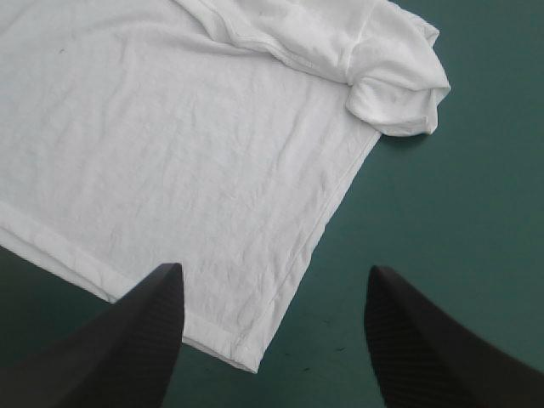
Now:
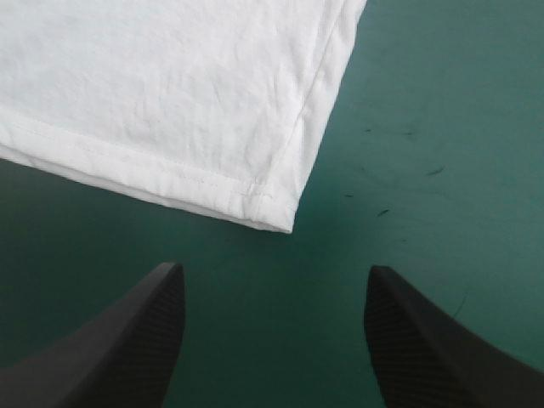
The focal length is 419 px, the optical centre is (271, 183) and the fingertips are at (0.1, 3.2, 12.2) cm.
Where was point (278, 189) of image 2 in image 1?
[253, 343]
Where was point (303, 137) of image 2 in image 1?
[273, 312]
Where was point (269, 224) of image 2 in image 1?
[244, 366]
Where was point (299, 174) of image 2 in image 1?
[267, 336]
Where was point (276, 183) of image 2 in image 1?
[253, 339]
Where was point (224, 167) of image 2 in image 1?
[223, 323]
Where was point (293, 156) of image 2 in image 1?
[265, 324]
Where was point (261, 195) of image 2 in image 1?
[243, 345]
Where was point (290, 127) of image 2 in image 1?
[266, 305]
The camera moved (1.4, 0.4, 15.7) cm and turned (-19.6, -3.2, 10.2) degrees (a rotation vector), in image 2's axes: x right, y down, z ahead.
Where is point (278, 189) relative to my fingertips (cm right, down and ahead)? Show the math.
Match in image 1: (253, 343)
Lens distortion: small
Corrected for the turn = (253, 343) rotated by (19.6, 3.2, -10.2) degrees = (291, 192)
Disparity in x = 291 - 278 = 13 px
Pixels from centre = 291 - 271 = 20 px
Depth = (focal length × move right - pixels from centre × move ahead) / disparity = (419 × 1.4 - 20 × 15.7) / 13 = (586.6 - 314) / 13 = 272.6 / 13 = 21.0 cm
Right of the camera = (x - centre x) × depth / focal length = (278 - 271) × 21.0 / 419 = 0.4 cm
Down from the camera = (y - centre y) × depth / focal length = (189 - 183) × 21.0 / 419 = 0.3 cm
From the fingertips = (right, down, depth) - fingertips = (0.4, 0.3, 21.0) - (0.1, 3.2, 12.2) = (0.3, -2.9, 8.8) cm
Would closing now pinch that exact spot? no
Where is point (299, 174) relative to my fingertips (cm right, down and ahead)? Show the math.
Match in image 1: (267, 336)
Lens distortion: small, but the parallax is too slight for a reliable depth
Estimated depth ≈ 20.1 cm
Right of the camera = (x - centre x) × depth / focal length = (299 - 271) × 20.1 / 419 = 1.3 cm
Down from the camera = (y - centre y) × depth / focal length = (174 - 183) × 20.1 / 419 = -0.4 cm
From the fingertips = (right, down, depth) - fingertips = (1.3, -0.4, 20.1) - (0.1, 3.2, 12.2) = (1.2, -3.6, 7.9) cm
Would closing now pinch that exact spot? no
